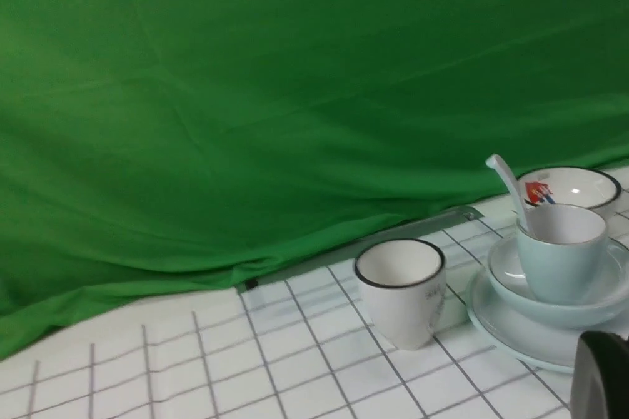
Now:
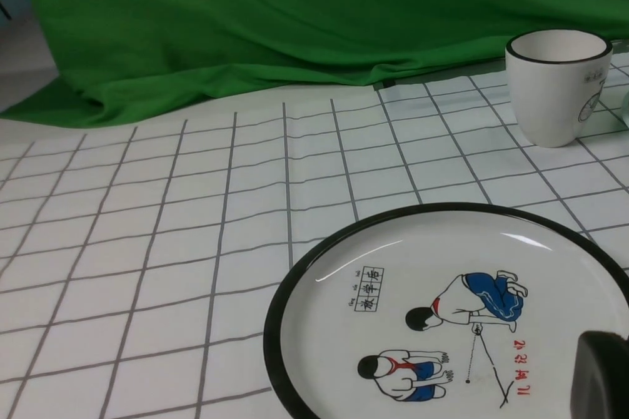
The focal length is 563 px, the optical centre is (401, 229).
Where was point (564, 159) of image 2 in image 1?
[425, 363]
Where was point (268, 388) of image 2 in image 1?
out of view
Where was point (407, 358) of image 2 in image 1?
out of view
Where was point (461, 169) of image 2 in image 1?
[331, 390]
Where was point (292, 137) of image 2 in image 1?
[156, 372]
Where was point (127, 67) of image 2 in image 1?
out of view
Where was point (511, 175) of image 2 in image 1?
[379, 391]
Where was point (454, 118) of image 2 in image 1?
[319, 323]
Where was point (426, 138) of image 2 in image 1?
[294, 353]
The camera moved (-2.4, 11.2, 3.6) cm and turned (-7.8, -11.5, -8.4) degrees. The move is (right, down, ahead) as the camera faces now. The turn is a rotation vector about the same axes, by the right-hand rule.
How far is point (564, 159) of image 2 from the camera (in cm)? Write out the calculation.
Match in image 1: (425, 363)
Lens distortion: small
Corrected for the turn = (425, 363) rotated by (7.8, 11.5, 8.4) degrees = (524, 297)
Parallax in y = 297 - 159 = 138 px
Pixels from centre = 297 - 229 = 68 px
Depth = (focal length * move down - pixels from centre * move ahead) / parallax = (563 * 11.2 - 68 * 3.6) / 138 = (6305.6 - 244.8) / 138 = 6060.8 / 138 = 43.9 cm
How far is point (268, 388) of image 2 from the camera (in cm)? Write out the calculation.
Match in image 1: out of view, so can't triangulate
Depth by eye ~ 28.2 cm
